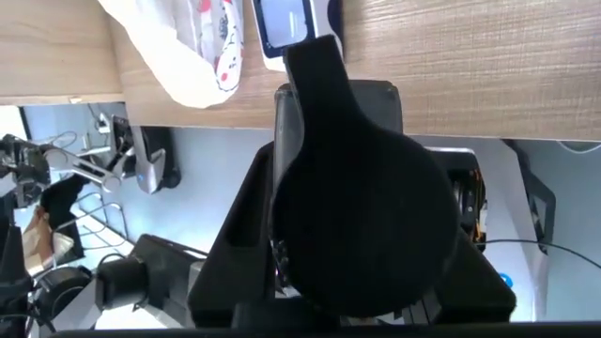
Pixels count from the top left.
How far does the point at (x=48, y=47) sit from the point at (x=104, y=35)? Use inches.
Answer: About 5.0 inches.
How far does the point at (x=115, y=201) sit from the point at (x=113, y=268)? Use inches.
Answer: About 111.2 inches.
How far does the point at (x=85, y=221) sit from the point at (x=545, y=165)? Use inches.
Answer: About 148.4 inches.
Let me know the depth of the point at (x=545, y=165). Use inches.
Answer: About 34.9 inches.
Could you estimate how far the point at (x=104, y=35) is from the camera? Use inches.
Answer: About 30.6 inches.
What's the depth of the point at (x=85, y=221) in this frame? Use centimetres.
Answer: About 317.6 centimetres.
